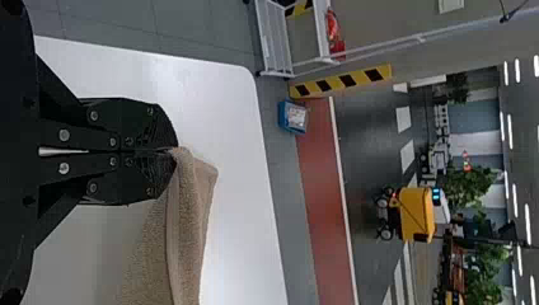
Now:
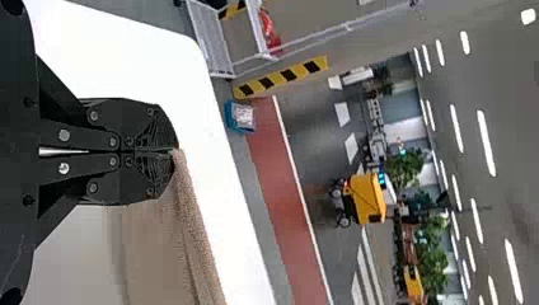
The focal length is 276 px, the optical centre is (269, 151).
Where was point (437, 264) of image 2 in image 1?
[488, 298]
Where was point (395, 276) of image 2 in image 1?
[435, 299]
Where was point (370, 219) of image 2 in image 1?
[415, 237]
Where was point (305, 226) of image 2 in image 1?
[343, 233]
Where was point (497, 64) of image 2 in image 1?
out of view
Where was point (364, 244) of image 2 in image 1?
[404, 260]
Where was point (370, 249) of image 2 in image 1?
[410, 266]
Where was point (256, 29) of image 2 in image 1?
[319, 32]
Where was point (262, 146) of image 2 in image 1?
[310, 147]
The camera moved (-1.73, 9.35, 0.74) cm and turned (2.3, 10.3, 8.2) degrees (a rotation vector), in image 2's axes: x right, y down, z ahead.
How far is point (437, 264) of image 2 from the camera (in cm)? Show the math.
Match in image 1: (488, 298)
Lens distortion: small
With the camera's turn undone = (488, 298) rotated by (-2.3, -10.3, -8.2) degrees = (436, 268)
Parallax in y = 268 - 264 = 4 px, too small to triangulate
Estimated depth ≈ 963.8 cm
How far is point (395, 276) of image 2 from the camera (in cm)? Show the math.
Match in image 1: (435, 299)
Lens distortion: small
With the camera's turn undone = (435, 299) rotated by (-2.3, -10.3, -8.2) degrees = (394, 279)
Parallax in y = 279 - 276 = 3 px, too small to triangulate
Estimated depth ≈ 854.6 cm
